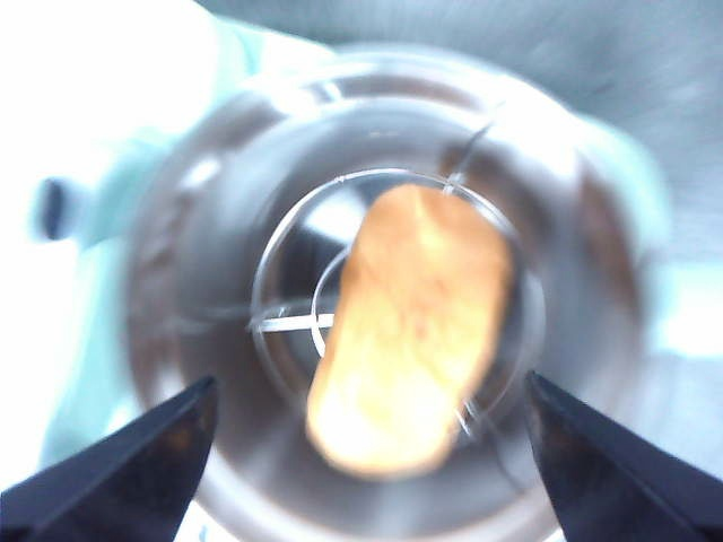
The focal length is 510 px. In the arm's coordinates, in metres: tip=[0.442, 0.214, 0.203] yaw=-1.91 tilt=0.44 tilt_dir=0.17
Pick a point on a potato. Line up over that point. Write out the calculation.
Potato: at (427, 270)
Where the gripper would land: (398, 366)
Error right in the picture ~ 0.007 m
Error up in the picture ~ 0.030 m
Picture right, in the arm's axes = (cos(yaw), sin(yaw)) = (cos(-1.91), sin(-1.91)) = (-0.333, -0.943)
Picture up, in the arm's axes = (-sin(yaw), cos(yaw)) = (0.943, -0.333)
Move = error right * picture right + error up * picture up = 0.007 * (-0.333, -0.943) + 0.030 * (0.943, -0.333) = (0.026, -0.017) m
Target = tip + move = (0.442, 0.214) + (0.026, -0.017) = (0.468, 0.197) m
Length of the move = sqrt(0.026**2 + (-0.017)**2) = 0.031 m
Already lined up (within 0.02 m)? 0.031 >= 0.02, so no
